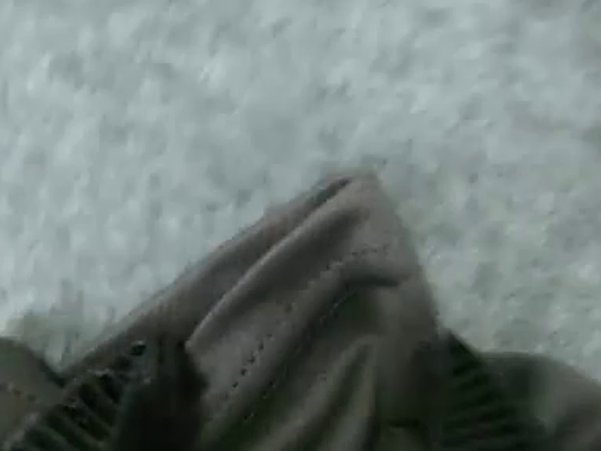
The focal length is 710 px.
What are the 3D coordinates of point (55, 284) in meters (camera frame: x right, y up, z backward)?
(-0.043, -0.010, -0.122)

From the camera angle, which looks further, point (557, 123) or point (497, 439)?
point (557, 123)

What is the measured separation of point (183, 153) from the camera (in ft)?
0.401

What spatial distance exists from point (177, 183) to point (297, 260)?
0.081ft

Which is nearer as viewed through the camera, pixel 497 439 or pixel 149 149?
pixel 497 439

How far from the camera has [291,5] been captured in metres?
0.122

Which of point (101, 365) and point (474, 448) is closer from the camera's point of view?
point (474, 448)

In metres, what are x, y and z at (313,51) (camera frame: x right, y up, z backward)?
(0.002, 0.029, -0.124)

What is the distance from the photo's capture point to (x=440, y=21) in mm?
126

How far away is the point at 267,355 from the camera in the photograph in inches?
4.76

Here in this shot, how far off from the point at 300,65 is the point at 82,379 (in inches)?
2.49

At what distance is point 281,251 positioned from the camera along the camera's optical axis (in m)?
0.120

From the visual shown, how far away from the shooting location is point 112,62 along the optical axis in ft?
0.390

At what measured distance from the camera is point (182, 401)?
0.120m

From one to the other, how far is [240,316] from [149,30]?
50mm

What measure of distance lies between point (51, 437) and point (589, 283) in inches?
3.79

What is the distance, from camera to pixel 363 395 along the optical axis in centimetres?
12.0

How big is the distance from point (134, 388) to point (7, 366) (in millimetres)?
25

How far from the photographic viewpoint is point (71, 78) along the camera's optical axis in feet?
0.387

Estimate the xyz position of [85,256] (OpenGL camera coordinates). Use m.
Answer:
(-0.037, -0.005, -0.122)

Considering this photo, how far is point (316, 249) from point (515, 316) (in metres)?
0.040
